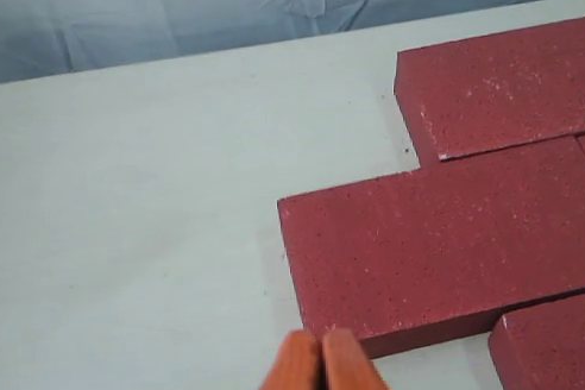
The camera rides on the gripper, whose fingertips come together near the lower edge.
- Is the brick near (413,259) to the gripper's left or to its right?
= right
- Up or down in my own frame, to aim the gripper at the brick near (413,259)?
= Down.
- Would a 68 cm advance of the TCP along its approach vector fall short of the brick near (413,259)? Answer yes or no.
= No.
